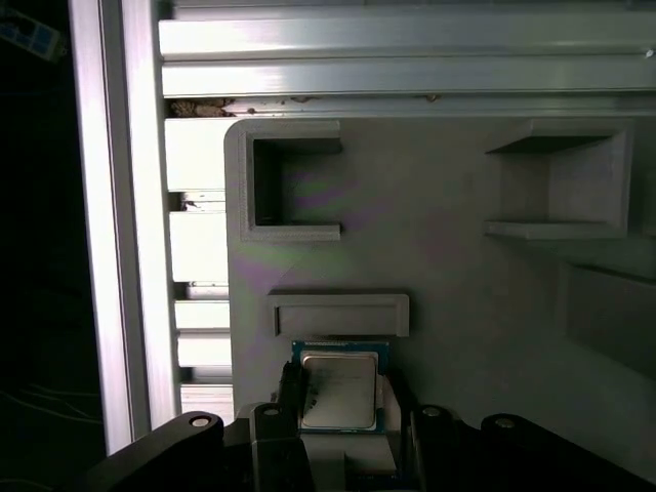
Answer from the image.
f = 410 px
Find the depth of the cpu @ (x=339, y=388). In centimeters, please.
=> Estimated at 15.7 cm.
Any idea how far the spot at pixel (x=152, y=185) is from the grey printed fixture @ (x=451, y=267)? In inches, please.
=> Close to 5.3 in.
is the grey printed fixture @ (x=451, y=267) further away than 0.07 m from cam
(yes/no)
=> Yes.
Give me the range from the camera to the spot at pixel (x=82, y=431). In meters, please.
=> 1.084 m, roughly.
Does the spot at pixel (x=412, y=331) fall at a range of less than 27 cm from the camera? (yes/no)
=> Yes.
